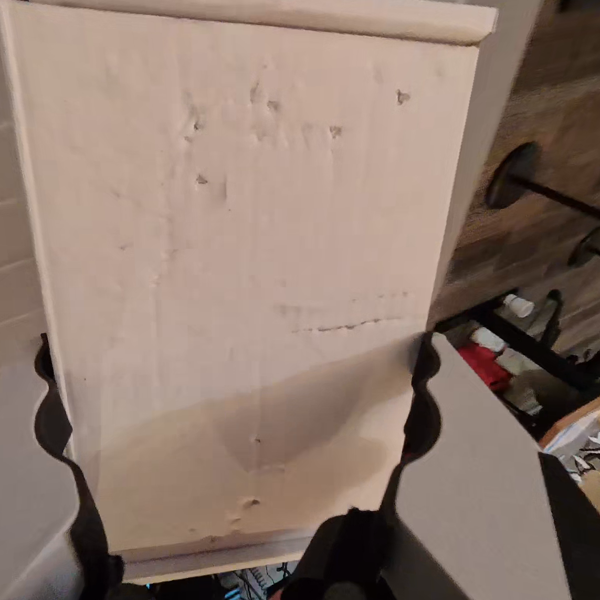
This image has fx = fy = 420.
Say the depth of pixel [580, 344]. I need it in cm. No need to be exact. 390 cm.
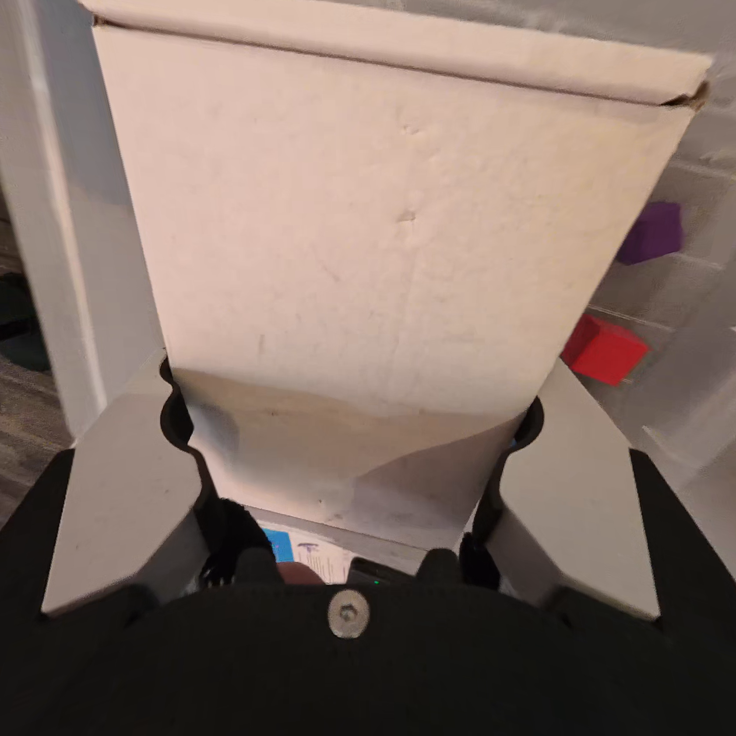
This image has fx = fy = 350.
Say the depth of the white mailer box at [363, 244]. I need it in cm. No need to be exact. 8 cm.
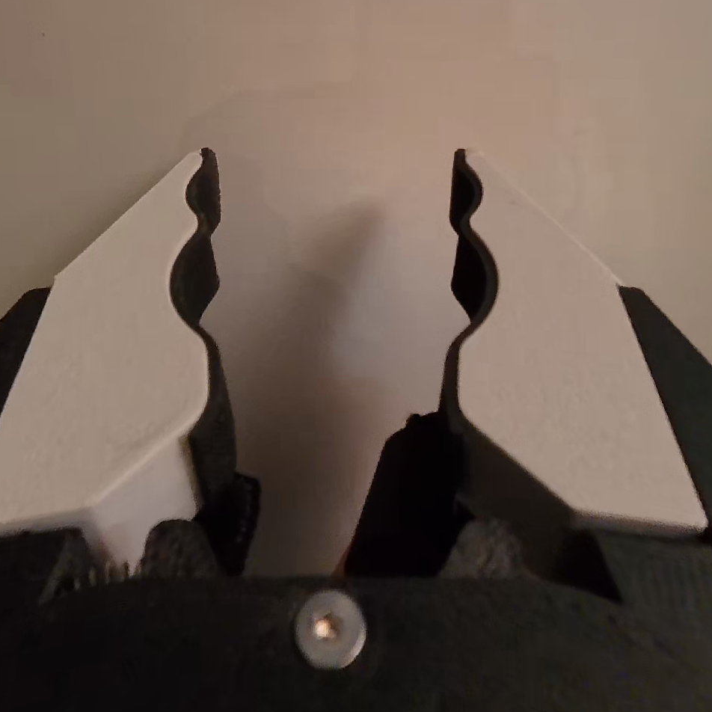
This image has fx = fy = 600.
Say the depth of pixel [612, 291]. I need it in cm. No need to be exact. 9 cm.
